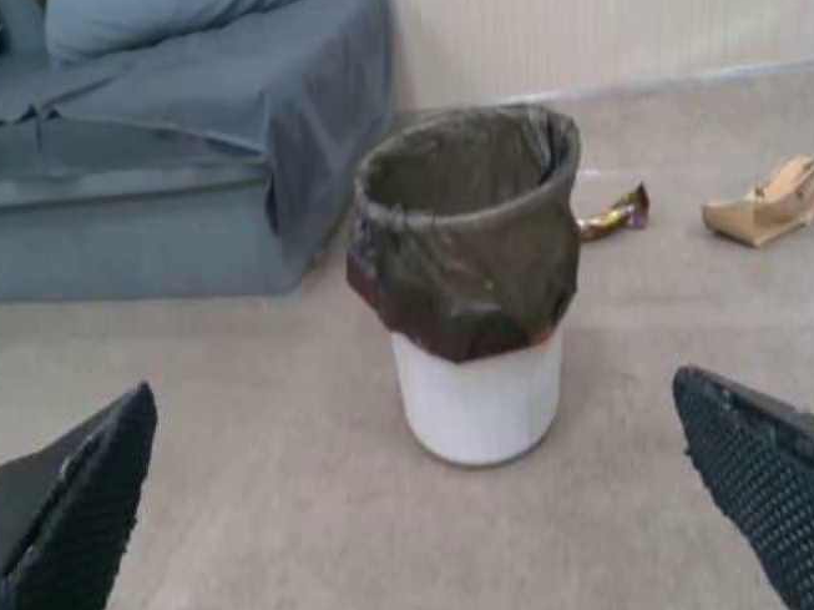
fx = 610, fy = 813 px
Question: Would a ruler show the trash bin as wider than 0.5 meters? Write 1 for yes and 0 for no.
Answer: 0

